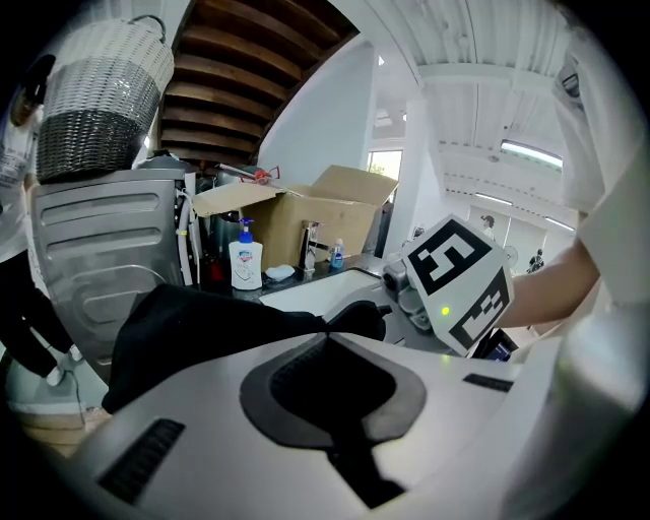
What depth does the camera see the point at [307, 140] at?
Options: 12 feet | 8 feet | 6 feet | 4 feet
4 feet
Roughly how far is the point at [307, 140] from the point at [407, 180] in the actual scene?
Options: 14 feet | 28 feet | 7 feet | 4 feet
4 feet
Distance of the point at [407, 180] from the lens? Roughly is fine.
5 feet.
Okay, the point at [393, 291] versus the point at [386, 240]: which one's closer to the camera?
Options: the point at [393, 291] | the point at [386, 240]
the point at [393, 291]
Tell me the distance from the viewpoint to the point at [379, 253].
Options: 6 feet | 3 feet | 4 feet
6 feet
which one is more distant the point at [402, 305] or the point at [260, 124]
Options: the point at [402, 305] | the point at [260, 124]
the point at [260, 124]
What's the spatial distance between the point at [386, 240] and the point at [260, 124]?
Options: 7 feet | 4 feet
7 feet
